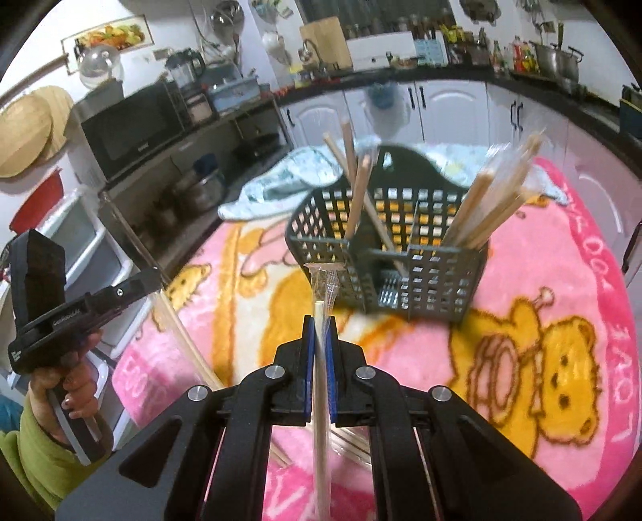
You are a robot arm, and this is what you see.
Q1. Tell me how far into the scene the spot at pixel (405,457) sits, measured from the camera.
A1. 1.7 inches

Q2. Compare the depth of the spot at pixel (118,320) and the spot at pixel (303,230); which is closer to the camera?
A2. the spot at pixel (303,230)

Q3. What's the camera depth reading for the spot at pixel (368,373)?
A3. 3.0 inches

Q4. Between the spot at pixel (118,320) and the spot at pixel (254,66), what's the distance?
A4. 71.1 inches

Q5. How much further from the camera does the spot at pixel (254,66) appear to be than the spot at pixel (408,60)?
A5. 8.7 inches

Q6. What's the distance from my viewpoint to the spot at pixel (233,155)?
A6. 56.3 inches

